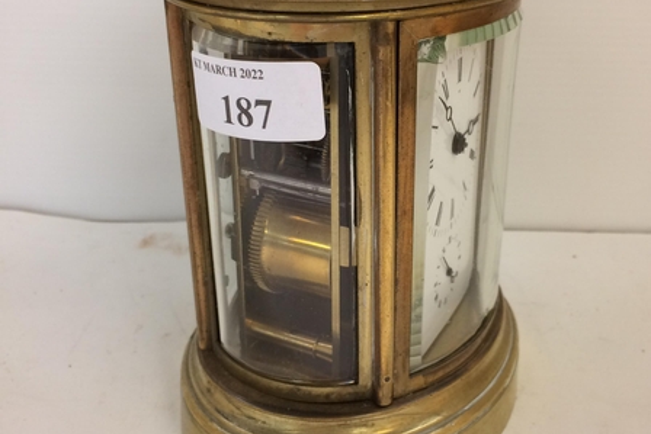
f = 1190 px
> Estimate the distance between the camera and the white enamel dial seen at (x=451, y=185). A rough figure will do.
28 centimeters
> Give me a length estimate for the white enamel dial seen at (x=451, y=185). A rough figure will do.
7 centimeters
> Where along the depth axis is the oval carriage clock case seen at (x=343, y=185), counting from the camera? A rough figure will do.
26 centimeters
